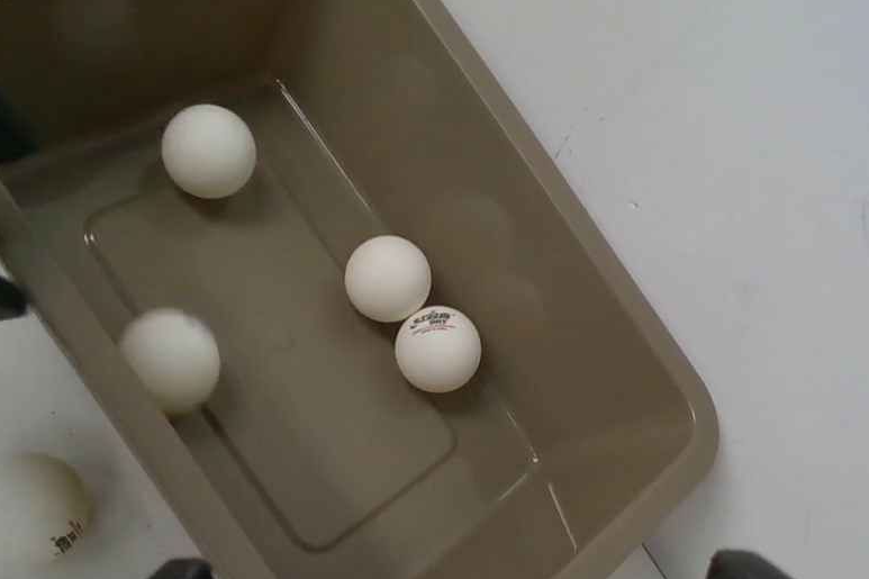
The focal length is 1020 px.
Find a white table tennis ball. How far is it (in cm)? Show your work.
Pixel: (210, 152)
Edges: (161, 151), (255, 151)
Size in pixels = 255 - 161 = 94 px
True size ≈ 4.0 cm
Depth = focal length · true size / size in pixels = 1020 · 4.0 / 94 = 43.4 cm
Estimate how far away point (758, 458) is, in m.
0.455
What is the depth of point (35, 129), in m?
0.421
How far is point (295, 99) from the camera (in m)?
0.510
